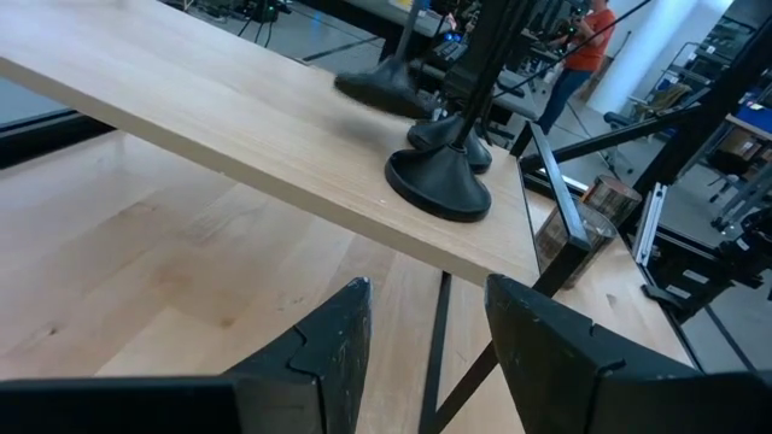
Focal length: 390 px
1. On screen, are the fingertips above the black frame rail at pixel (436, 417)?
yes
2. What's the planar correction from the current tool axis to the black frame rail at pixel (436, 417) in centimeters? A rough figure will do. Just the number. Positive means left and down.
-2, 15
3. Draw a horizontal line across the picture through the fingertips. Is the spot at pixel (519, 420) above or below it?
below
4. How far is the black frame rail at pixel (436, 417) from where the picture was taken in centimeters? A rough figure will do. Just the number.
26
